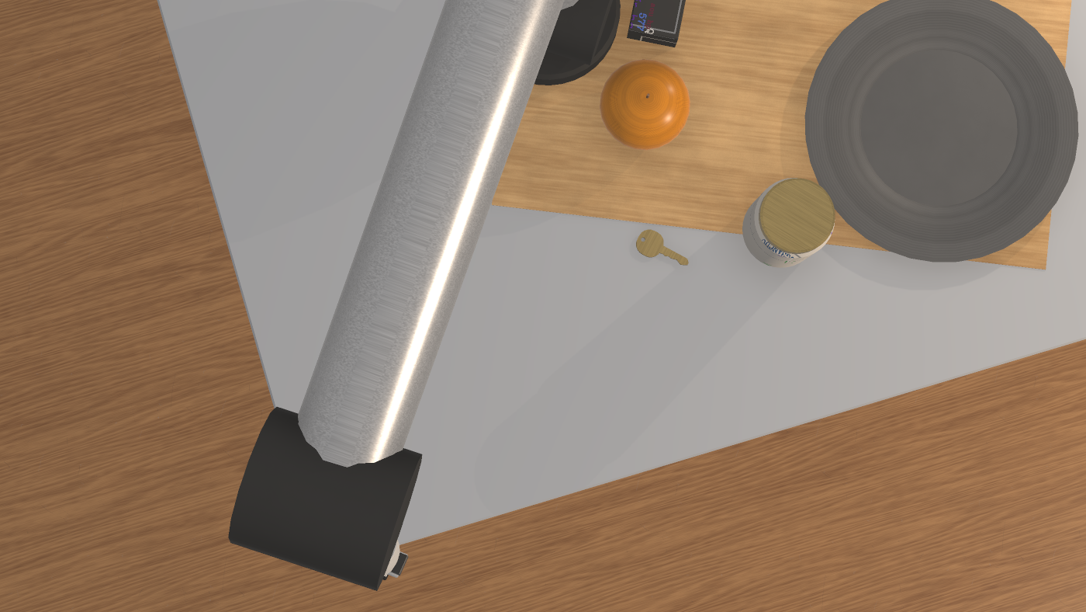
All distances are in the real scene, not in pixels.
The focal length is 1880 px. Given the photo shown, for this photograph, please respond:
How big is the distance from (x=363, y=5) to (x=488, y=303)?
0.303 metres

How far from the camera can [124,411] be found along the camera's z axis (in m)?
2.493

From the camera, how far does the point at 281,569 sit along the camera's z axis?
8.138ft

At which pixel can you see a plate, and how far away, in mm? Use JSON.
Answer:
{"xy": [942, 127], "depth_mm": 1751}

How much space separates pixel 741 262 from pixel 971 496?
89.6cm

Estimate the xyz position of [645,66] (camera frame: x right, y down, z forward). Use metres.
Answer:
(0.092, -0.215, 1.690)

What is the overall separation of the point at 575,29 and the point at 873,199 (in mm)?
331

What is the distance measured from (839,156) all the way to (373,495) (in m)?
0.647

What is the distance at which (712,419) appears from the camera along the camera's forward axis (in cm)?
173.4

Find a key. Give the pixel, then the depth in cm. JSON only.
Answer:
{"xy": [656, 247], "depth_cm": 174.1}

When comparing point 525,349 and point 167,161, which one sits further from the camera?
point 167,161

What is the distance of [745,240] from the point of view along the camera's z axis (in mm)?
1728

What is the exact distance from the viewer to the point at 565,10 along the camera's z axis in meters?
1.621

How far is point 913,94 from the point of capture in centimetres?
175.3

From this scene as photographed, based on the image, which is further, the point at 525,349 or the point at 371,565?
the point at 525,349

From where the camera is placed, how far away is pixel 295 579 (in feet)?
8.135

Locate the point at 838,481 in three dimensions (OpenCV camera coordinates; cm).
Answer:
(39.3, 23.2, 249.8)

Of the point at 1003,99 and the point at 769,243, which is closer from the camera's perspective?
the point at 769,243

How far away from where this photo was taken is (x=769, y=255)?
5.513 ft
